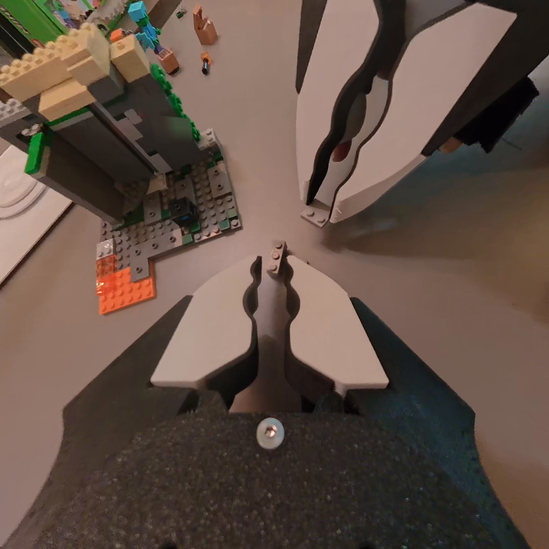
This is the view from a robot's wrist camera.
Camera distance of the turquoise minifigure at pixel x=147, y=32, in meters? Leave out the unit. 0.259
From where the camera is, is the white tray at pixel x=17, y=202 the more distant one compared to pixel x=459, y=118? Yes
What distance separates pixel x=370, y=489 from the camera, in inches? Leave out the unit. 1.6
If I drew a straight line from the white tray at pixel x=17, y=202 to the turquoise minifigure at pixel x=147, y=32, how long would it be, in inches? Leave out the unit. 9.2
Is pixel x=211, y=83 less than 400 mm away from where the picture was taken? Yes
